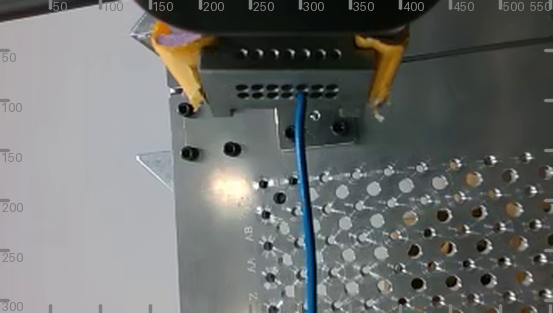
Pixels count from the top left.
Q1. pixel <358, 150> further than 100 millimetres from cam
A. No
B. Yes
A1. B

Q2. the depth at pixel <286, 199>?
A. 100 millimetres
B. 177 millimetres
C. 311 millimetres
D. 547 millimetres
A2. C

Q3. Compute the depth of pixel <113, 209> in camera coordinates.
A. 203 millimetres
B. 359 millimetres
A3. B

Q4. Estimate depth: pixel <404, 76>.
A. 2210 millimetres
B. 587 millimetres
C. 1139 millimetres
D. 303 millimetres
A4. D

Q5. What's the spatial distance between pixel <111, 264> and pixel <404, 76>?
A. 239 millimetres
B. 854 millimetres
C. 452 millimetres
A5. A

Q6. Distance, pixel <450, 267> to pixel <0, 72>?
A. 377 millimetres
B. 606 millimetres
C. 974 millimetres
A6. A

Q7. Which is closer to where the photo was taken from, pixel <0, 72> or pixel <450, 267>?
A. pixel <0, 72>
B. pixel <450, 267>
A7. B

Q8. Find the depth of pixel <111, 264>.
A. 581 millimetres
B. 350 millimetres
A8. B

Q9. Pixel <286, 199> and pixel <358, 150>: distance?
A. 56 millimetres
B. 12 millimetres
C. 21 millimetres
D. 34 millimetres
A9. A

